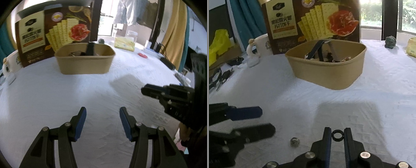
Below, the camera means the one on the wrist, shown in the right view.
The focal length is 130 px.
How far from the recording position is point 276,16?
1.233 ft

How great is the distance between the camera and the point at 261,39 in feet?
1.471

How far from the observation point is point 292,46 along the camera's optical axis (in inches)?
16.81

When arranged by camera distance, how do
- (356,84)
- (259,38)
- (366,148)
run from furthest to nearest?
(259,38) > (356,84) > (366,148)

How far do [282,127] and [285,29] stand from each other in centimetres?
33.6

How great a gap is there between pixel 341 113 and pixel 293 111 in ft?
0.254

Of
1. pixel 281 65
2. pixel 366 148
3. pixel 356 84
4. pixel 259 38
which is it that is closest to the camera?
pixel 366 148

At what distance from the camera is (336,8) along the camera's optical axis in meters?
0.305

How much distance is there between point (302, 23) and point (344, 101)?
0.293 meters

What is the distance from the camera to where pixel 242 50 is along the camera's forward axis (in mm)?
719

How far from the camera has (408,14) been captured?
1.362m

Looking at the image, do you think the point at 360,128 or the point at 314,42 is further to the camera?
the point at 314,42

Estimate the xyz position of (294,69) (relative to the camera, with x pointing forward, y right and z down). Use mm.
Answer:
(273, -41, -32)

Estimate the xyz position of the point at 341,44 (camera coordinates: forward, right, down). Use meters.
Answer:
(0.282, 0.066, -0.095)

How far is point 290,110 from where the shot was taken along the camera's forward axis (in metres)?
0.202

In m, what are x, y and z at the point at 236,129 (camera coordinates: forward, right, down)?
(0.112, -0.086, 0.045)

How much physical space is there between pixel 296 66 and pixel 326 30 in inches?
6.91

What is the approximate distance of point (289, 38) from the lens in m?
0.412

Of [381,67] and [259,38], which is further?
[259,38]

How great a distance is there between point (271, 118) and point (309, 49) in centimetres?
20.7

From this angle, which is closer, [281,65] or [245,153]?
[245,153]

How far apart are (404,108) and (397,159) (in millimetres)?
84

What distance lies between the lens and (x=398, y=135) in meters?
0.118
